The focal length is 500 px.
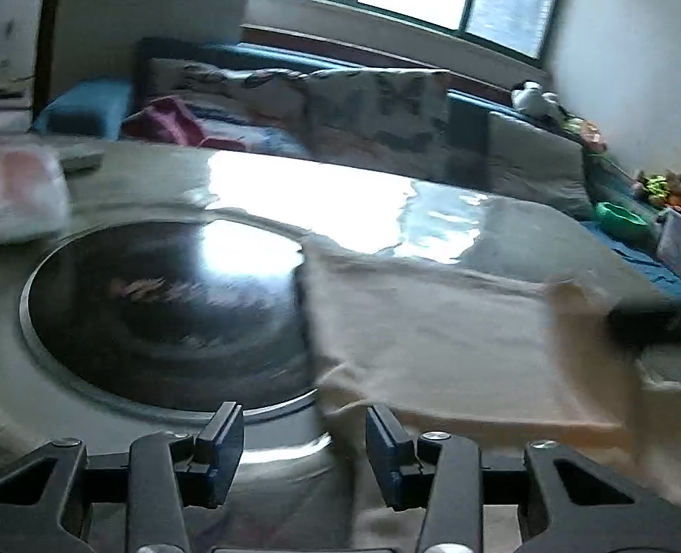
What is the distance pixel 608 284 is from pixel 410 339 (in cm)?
36.5

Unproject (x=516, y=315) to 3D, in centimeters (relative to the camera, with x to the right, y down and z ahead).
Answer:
(15.2, 3.2, 40.7)

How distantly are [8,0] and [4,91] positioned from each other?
0.78 m

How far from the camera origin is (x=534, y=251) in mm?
576

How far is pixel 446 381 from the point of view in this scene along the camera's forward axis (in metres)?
0.30

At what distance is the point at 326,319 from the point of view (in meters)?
0.33

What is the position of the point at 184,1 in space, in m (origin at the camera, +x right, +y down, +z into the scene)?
(-0.608, -1.118, 1.708)

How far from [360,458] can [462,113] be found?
2.16m

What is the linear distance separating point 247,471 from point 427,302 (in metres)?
0.22

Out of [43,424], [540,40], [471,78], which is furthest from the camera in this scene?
[540,40]

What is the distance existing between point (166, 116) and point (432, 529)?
159.4 centimetres

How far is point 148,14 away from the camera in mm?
1685

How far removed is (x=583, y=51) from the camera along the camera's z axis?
2654 millimetres

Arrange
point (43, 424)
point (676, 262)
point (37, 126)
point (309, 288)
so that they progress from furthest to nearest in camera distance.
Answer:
1. point (676, 262)
2. point (37, 126)
3. point (309, 288)
4. point (43, 424)

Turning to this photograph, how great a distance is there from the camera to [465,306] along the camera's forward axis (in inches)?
15.76

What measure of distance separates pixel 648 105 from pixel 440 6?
4.484 ft

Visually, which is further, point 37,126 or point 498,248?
point 37,126

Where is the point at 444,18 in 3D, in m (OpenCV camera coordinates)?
(0.668, -1.604, 2.743)

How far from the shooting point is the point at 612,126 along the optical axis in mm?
2481

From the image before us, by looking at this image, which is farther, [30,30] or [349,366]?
[30,30]

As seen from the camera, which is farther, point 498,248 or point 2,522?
point 498,248

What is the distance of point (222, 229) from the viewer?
1.386ft

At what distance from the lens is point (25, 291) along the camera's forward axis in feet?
0.91
